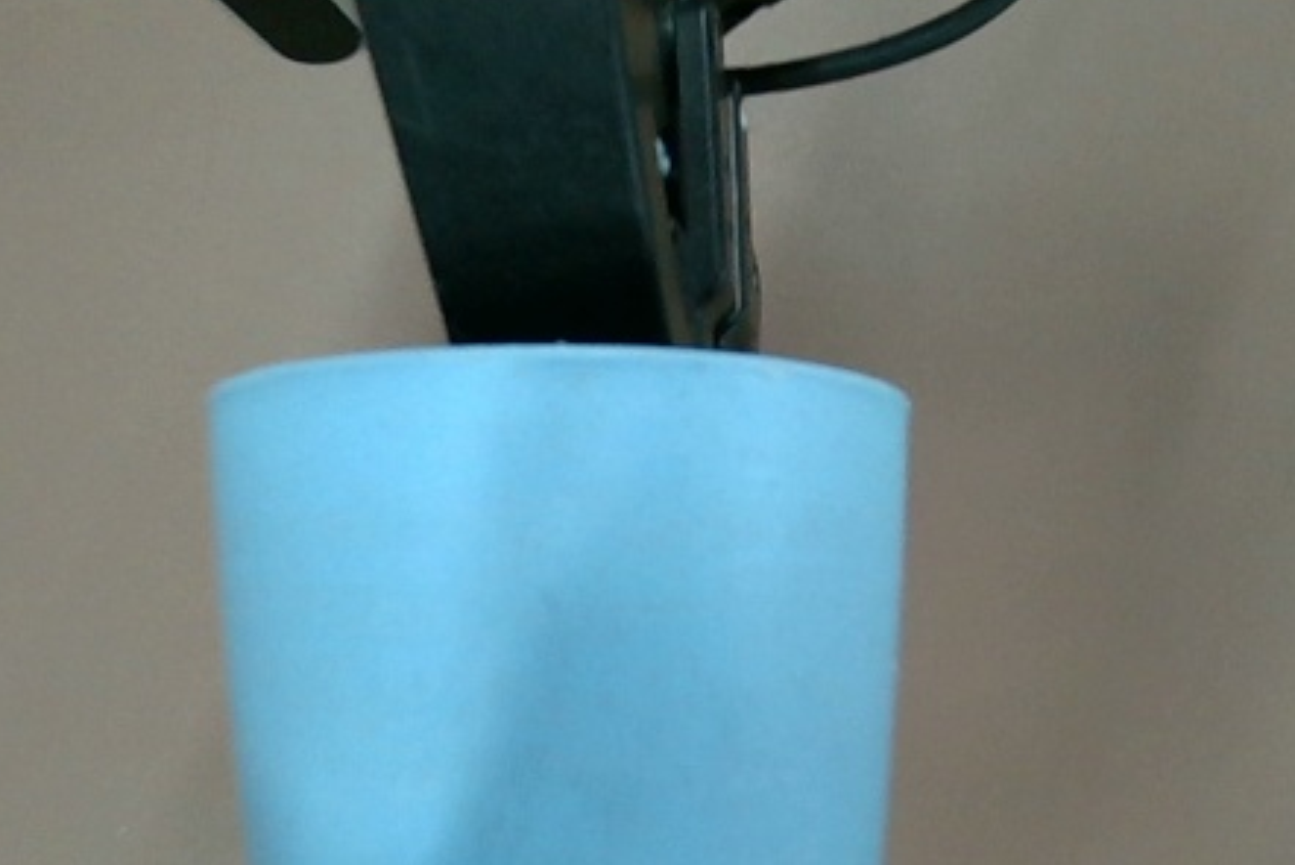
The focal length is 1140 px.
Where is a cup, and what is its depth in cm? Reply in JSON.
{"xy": [563, 596], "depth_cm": 10.6}
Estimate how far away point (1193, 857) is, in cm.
48.2
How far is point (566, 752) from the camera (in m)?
0.108
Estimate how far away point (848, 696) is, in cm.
12.0
